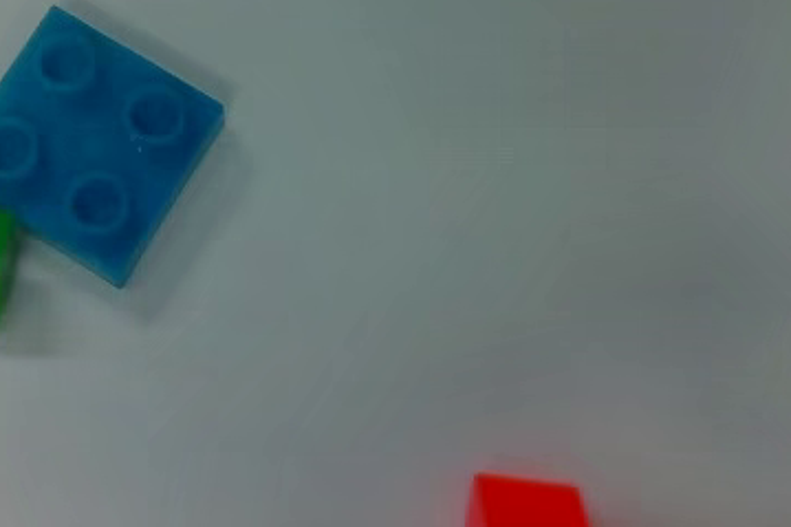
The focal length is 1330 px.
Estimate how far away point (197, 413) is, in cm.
19.7
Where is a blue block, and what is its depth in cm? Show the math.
Position in the image: (84, 144)
Opposite edges: (30, 231), (137, 54)
Apparent size = sqrt((137 - 30)**2 + (231 - 54)**2) = 207 px
Physical size ~ 3.1 cm
Distance = focal length * physical size / apparent size = 1330 * 3.1 / 207 = 19.9 cm
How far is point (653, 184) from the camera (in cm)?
21.1
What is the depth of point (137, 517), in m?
0.19
